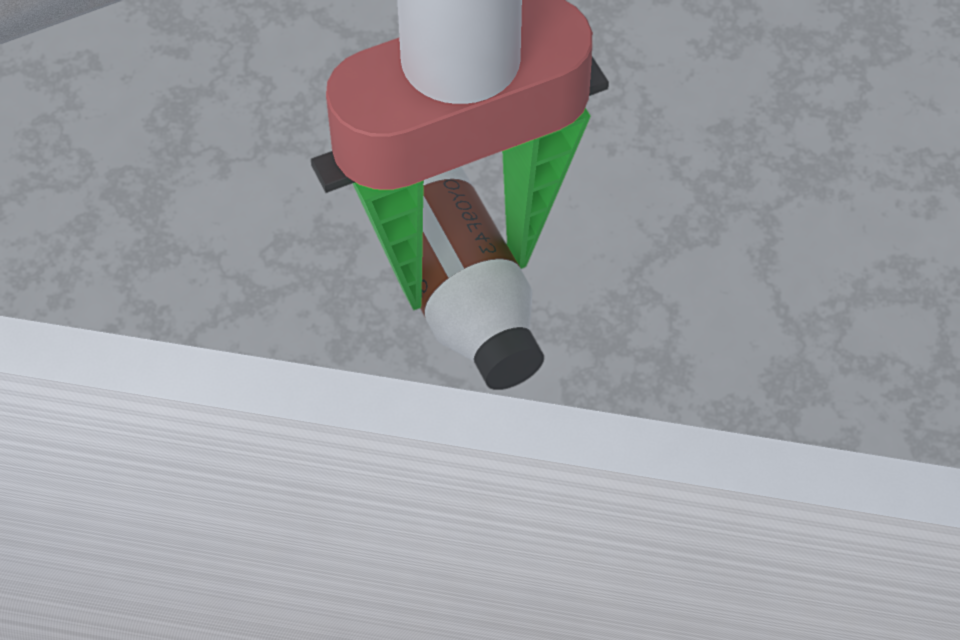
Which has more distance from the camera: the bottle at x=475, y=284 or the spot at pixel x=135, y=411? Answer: the bottle at x=475, y=284
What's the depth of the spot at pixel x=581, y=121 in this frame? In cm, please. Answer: 80.8 cm
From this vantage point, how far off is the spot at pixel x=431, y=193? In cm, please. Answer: 89.5 cm
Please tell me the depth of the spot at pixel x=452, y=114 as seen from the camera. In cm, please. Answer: 75.4 cm
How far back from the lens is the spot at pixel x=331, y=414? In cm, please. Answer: 58.8 cm
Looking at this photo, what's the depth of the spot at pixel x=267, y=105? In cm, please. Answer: 203.2 cm
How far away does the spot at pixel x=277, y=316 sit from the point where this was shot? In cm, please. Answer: 188.8 cm
